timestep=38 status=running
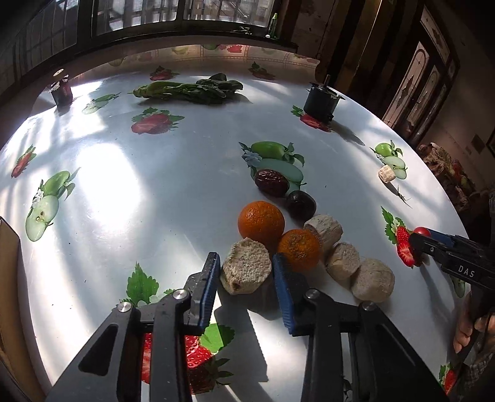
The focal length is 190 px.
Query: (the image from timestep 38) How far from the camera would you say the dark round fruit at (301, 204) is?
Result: 15.1 cm or so.
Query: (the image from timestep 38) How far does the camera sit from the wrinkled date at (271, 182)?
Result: Somewhere near 16.1 cm.
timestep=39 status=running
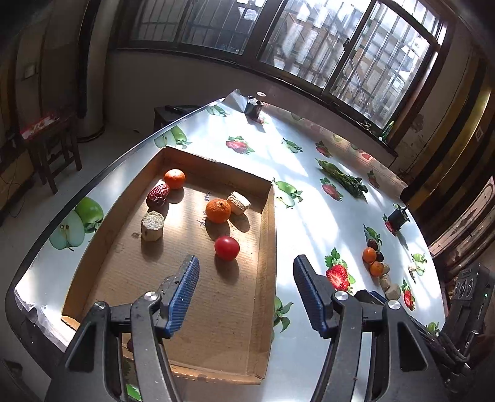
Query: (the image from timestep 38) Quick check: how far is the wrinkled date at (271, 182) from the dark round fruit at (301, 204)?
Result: roughly 3.1 cm
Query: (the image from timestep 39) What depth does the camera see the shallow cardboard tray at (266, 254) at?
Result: It's roughly 24.6 cm from the lens.
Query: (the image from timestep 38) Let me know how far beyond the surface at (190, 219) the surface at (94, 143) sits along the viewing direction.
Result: My estimate is 3.4 cm.
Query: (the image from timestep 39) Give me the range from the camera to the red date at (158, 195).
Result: Looks like 23.6 cm.
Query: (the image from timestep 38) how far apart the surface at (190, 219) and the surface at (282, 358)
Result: Roughly 12.1 cm.
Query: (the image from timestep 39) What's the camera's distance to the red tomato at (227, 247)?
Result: Around 22.4 cm.
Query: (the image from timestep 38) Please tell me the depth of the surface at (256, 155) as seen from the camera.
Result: Somewhere near 20.4 cm.
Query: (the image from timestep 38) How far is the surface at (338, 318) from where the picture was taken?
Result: The surface at (338, 318) sits about 6.1 cm away.
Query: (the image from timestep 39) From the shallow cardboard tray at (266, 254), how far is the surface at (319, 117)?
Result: I get 125.9 cm.
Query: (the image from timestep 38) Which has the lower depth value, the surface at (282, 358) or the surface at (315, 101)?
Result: The surface at (282, 358), I think.
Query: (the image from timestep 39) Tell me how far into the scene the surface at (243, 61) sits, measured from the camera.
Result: 111.0 cm.
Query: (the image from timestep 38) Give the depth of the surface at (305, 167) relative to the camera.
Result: The depth is 20.9 cm.
